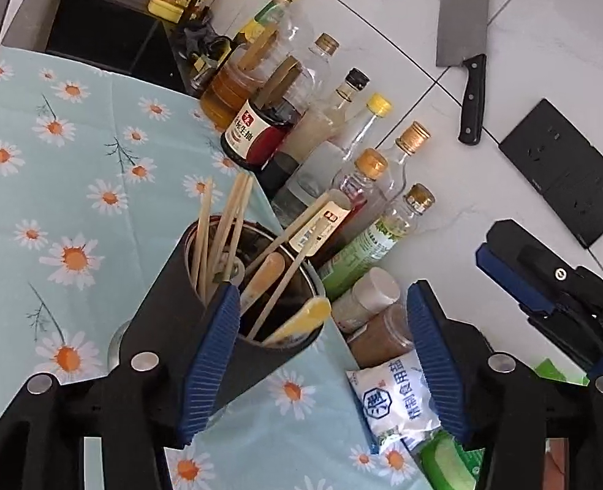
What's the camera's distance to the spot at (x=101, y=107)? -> 492 mm.
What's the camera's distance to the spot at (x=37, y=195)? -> 339 mm.
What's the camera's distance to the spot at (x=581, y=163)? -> 340 mm.
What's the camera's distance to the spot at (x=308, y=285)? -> 275 mm.
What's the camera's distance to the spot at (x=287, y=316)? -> 279 mm.
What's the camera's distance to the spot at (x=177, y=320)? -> 212 mm.
